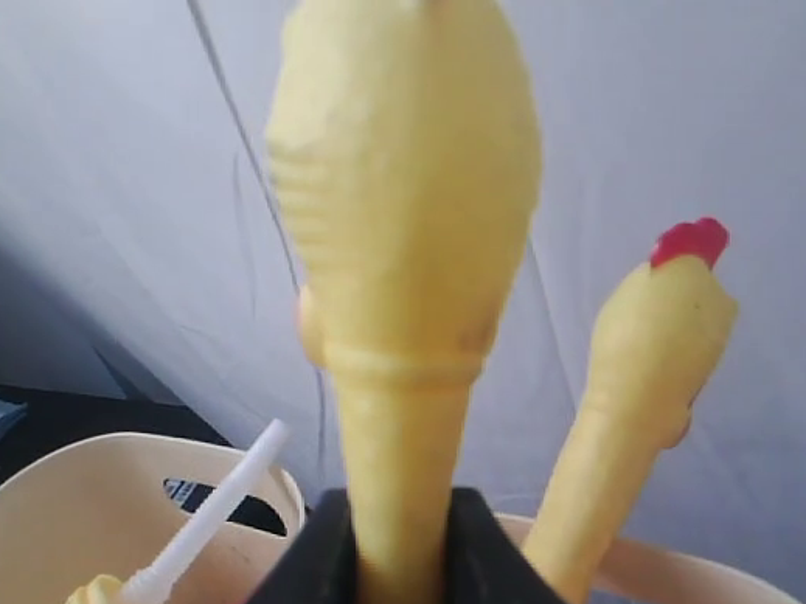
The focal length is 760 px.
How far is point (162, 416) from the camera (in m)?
0.97
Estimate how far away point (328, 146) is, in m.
0.09
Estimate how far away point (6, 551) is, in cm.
35.8
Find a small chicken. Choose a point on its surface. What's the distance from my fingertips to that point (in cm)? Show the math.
Where the fingertips would meet: at (395, 543), depth ≈ 12.0 cm
Small chicken: at (667, 322), depth ≈ 22.3 cm
Ahead = object depth - fingertip depth = 22.3 - 12.0 = 10.3 cm
Right of the fingertips ≈ 7.8 cm
Down from the fingertips ≈ -3.7 cm
Distance = √(ahead² + right² + down²) = √(10.3² + 7.8² + (-3.7)²) = 13.4 cm
